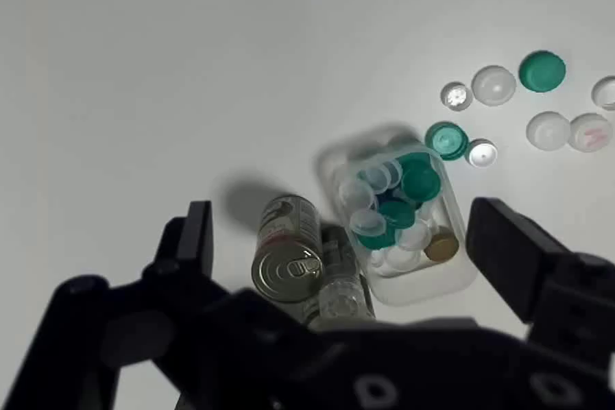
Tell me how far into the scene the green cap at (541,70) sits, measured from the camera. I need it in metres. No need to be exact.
Roughly 0.47 metres from the viewpoint.
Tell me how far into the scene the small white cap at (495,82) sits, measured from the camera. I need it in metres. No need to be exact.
Roughly 0.48 metres from the viewpoint.
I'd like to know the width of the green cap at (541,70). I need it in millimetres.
It measures about 44 millimetres.
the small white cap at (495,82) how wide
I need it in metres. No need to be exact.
0.04 metres
